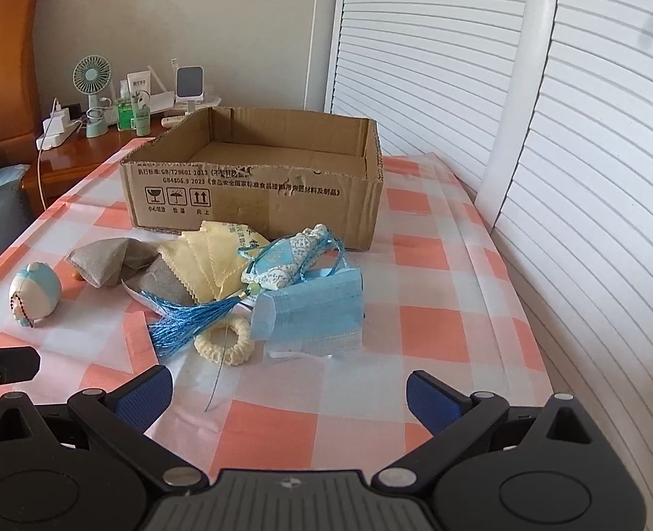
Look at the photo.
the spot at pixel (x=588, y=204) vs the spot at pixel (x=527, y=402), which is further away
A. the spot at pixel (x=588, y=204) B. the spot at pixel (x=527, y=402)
A
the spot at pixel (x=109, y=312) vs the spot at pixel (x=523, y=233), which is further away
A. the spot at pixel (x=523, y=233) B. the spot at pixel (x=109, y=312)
A
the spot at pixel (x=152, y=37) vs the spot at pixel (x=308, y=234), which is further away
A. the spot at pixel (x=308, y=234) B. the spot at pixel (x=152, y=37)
B
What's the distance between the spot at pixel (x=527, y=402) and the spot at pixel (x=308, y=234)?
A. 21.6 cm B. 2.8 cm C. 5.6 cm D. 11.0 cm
A
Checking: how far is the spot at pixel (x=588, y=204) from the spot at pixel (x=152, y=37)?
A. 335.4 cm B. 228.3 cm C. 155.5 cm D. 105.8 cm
D
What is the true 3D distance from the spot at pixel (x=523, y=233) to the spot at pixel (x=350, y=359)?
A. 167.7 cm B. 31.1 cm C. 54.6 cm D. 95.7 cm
B
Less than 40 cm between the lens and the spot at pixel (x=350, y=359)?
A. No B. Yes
B
